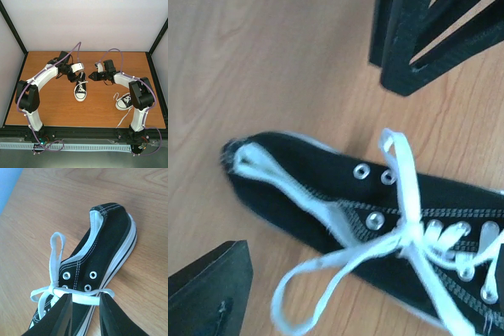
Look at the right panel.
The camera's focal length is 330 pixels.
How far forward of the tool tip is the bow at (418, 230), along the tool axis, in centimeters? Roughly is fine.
7

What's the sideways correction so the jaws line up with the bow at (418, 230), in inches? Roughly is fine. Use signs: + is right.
1

